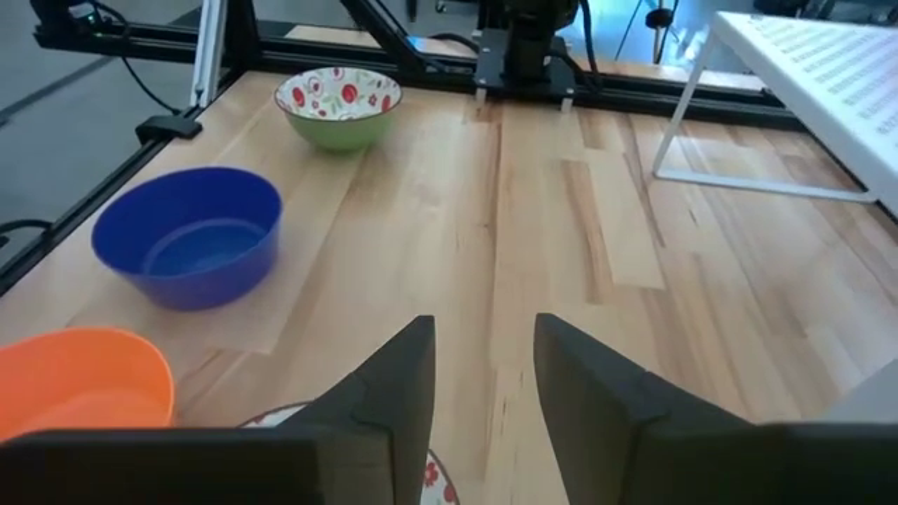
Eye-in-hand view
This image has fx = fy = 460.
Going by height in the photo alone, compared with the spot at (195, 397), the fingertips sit higher.
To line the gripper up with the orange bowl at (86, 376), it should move 21.1 centimetres to the left and 9.4 centimetres down.
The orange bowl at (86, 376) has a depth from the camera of 25.1 centimetres.
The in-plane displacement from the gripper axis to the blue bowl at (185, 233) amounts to 21.7 centimetres to the left and 5.3 centimetres down.
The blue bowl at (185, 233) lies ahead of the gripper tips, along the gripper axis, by 24.6 centimetres.
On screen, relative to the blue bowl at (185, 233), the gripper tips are lower.
